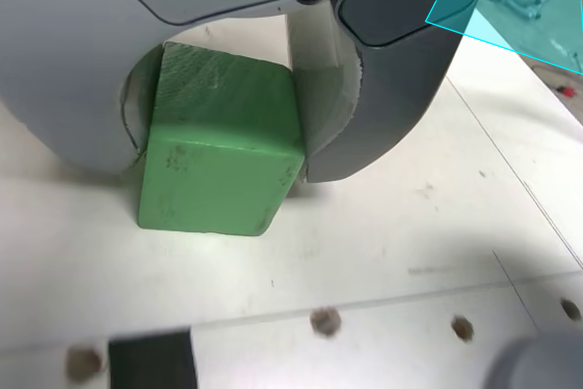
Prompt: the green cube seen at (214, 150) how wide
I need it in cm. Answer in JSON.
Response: {"value_cm": 4}

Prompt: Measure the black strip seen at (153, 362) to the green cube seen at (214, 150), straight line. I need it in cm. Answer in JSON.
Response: {"value_cm": 6}

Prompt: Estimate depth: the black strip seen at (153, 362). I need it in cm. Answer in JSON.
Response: {"value_cm": 10}

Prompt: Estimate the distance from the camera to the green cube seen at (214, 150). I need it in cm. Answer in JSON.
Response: {"value_cm": 10}

